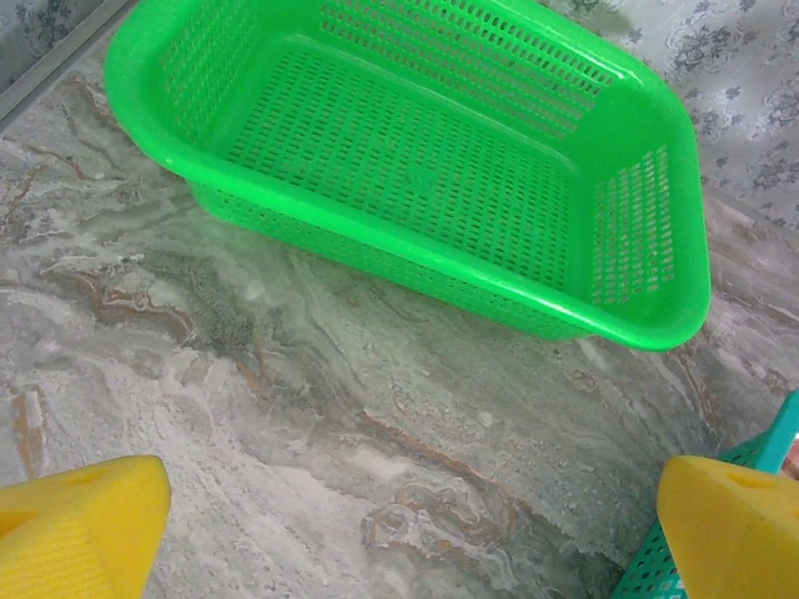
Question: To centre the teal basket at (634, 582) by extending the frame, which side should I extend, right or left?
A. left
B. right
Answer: B. right

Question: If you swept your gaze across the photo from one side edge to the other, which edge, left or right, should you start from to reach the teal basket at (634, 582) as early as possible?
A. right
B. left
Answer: A. right

